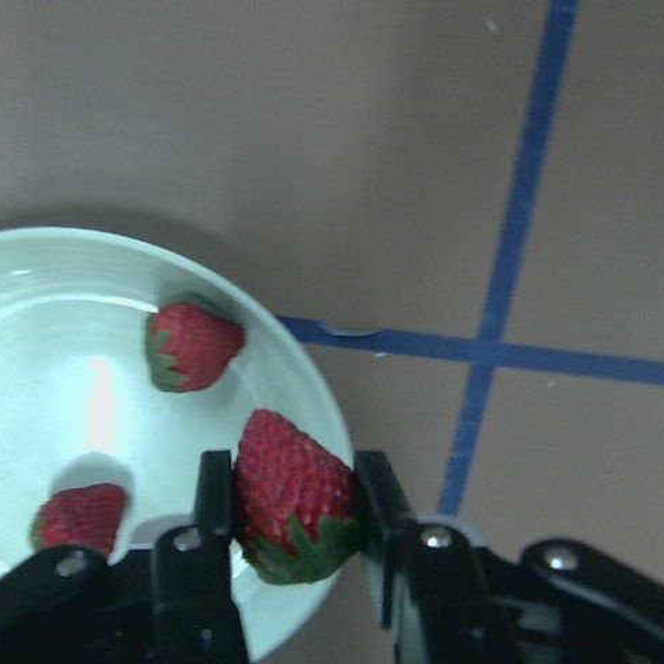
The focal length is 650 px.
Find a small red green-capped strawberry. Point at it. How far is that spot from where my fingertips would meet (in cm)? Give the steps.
Where the fingertips would meet: at (295, 487), depth ≈ 15.9 cm
Small red green-capped strawberry: at (192, 342), depth ≈ 21.4 cm
Forward = object depth - fingertip depth = 21.4 - 15.9 = 5.5 cm
Right of the fingertips ≈ -3.0 cm
Down from the fingertips ≈ -3.5 cm
Distance = √(forward² + right² + down²) = √(5.5² + (-3.0)² + (-3.5)²) = 7.2 cm
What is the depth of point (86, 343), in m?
0.242
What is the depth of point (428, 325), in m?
0.245
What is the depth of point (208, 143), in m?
0.224
